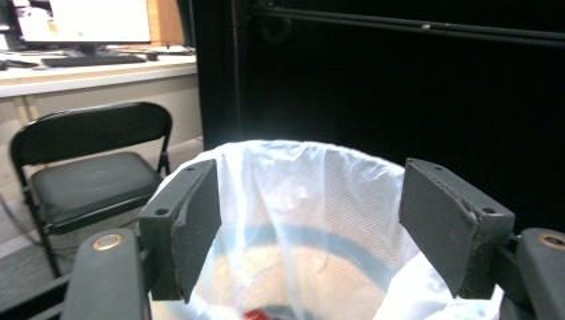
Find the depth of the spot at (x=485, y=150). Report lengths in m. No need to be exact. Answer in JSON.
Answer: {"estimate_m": 1.10}
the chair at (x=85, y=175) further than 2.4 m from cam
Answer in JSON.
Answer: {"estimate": false}
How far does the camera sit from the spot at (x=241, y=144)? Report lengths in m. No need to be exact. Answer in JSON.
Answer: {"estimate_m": 0.30}
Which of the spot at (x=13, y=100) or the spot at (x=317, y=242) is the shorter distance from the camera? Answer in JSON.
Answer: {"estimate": "spot at (x=317, y=242)"}
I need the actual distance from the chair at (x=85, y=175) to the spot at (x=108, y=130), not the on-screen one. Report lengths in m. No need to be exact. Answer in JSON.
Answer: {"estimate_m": 0.34}
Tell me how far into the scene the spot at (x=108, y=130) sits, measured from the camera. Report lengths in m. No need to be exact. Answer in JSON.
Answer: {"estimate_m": 0.88}
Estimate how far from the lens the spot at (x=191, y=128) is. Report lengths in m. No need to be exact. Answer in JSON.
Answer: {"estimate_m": 1.87}
